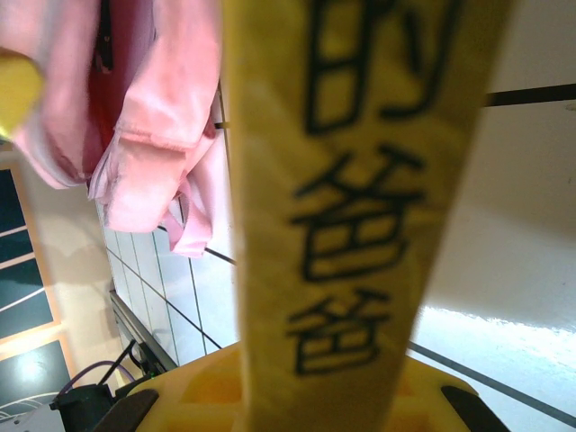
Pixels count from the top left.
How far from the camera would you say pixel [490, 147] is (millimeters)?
111
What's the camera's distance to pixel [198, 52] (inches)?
8.4
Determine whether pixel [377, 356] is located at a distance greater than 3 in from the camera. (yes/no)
no
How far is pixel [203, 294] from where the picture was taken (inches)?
13.1
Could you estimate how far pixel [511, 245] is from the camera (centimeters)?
11.3
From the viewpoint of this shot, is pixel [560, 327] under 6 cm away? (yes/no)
no
